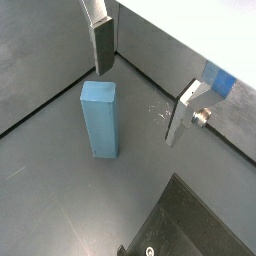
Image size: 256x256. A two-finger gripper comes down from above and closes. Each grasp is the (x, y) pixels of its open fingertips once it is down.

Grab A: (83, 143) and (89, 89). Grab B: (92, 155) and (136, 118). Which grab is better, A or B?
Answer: A

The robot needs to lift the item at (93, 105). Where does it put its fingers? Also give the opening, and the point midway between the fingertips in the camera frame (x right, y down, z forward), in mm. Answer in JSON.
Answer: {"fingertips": [[74, 115], [127, 111]], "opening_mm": 72, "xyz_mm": [-32, -16, 214]}

